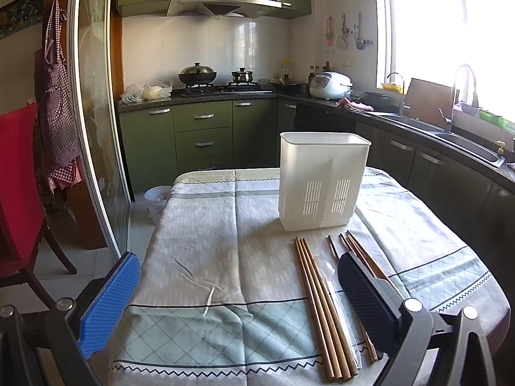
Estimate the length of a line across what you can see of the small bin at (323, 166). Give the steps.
Physical span ≈ 16.3 cm
Opposite edges: (323, 227), (325, 132)
Span in the image = sqrt((325 - 323)^2 + (227 - 132)^2) = 95 px
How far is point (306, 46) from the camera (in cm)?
201.0
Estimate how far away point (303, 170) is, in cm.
34.2
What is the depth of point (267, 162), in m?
2.128
